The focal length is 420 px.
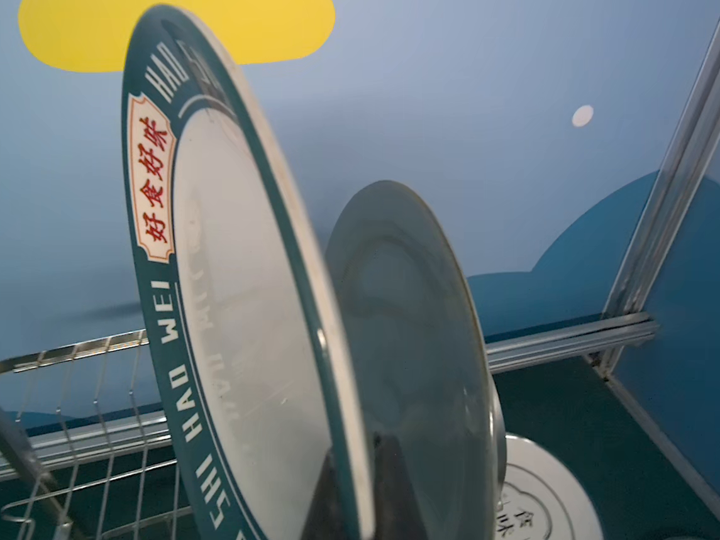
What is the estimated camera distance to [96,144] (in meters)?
0.378

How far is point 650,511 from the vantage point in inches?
22.88

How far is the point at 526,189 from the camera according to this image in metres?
0.548

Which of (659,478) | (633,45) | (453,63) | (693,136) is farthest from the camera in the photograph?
(659,478)

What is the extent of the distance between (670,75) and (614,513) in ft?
1.670

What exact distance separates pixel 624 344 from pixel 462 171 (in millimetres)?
410

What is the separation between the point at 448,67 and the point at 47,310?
0.503 m

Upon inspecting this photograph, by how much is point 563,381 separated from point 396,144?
482 millimetres

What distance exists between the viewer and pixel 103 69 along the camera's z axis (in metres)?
0.343

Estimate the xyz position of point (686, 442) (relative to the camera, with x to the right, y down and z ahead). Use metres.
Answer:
(0.459, 0.224, 0.639)

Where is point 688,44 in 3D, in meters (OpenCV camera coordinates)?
(0.379, -0.243, 0.485)

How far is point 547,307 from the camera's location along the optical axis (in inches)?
27.49

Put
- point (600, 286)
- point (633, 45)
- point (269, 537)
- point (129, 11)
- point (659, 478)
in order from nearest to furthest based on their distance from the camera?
point (269, 537) → point (129, 11) → point (633, 45) → point (659, 478) → point (600, 286)

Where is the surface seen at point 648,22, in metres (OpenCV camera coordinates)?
(0.313, -0.252, 0.453)

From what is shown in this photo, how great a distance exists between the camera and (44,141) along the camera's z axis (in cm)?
36.4

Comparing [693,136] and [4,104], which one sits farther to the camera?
[693,136]

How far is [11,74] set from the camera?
327mm

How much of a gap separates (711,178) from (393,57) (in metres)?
0.444

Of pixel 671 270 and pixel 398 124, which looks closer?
pixel 398 124

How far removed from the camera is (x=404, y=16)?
383 millimetres

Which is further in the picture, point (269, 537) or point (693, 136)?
point (693, 136)

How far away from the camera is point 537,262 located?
63.3 cm

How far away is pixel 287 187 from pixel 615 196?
0.642m
